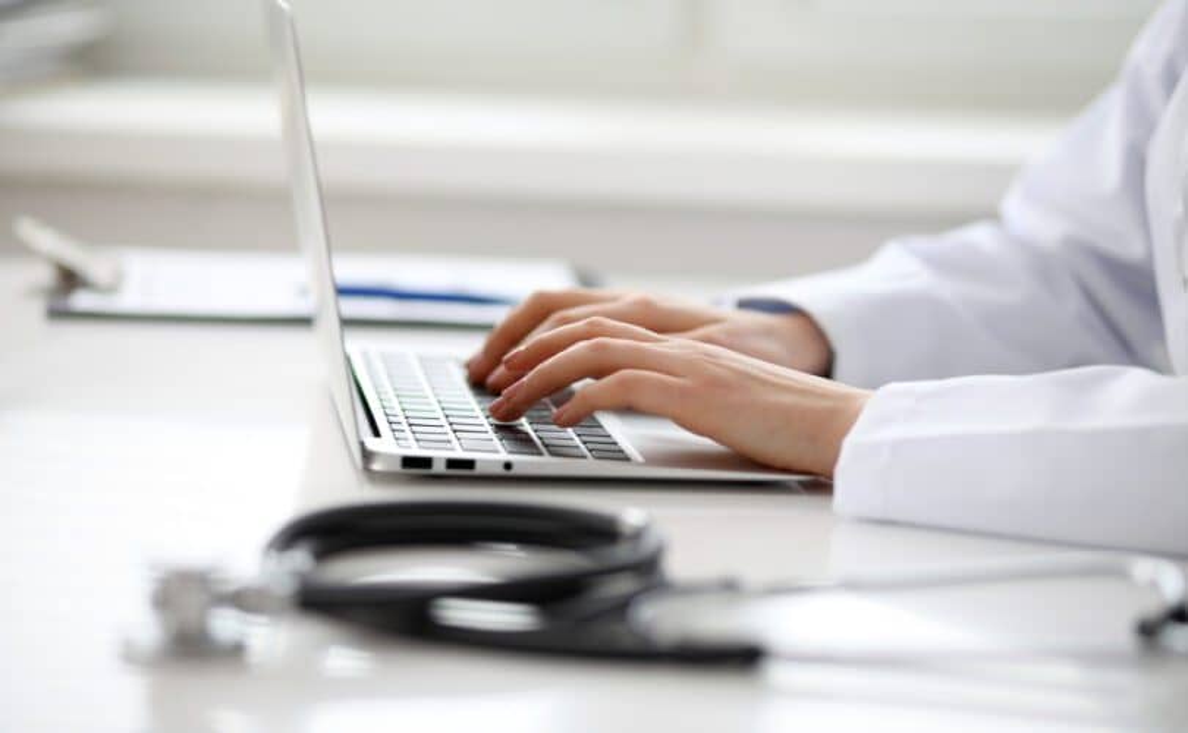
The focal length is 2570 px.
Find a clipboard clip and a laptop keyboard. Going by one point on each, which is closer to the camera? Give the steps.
Clipboard clip: at (69, 255), depth ≈ 147.9 cm
Laptop keyboard: at (467, 418), depth ≈ 114.1 cm
Depths: 114.1 < 147.9
Closer to the camera: laptop keyboard
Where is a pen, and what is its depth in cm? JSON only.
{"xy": [421, 295], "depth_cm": 145.5}
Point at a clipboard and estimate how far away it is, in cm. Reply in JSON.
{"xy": [283, 285], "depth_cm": 150.4}
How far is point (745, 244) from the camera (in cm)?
189.3
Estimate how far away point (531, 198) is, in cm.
188.0
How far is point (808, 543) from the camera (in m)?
1.018
